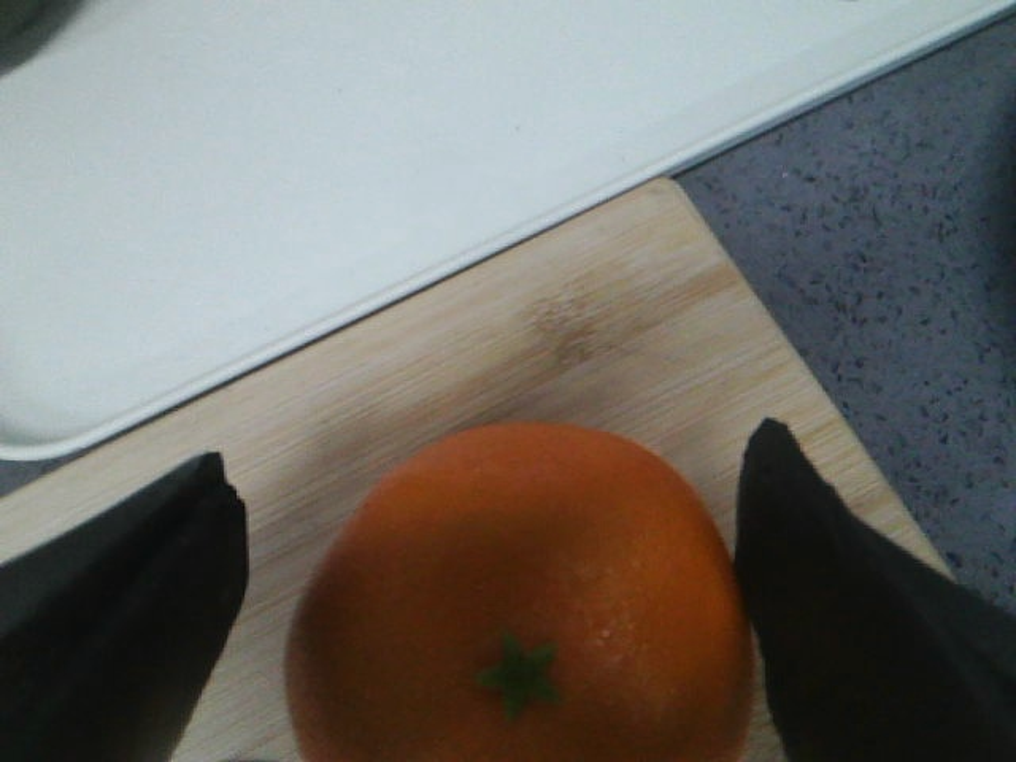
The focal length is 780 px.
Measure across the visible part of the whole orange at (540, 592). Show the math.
Physical size: about 6.4 cm
Edge pixels: (308, 592), (737, 592)
Apparent size = 737 - 308 = 429 px
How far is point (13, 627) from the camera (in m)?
0.065
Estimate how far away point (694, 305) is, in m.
0.181
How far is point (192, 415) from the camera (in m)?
0.177
